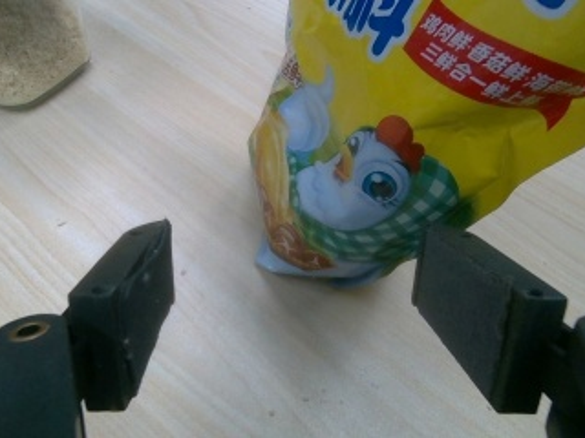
The distance from the camera to the point at (393, 391) comes out to 6in.
The Euclidean distance from the point at (393, 391) to the point at (523, 39) measures 5in.
The photo places the point at (485, 37) at a depth of 3in.
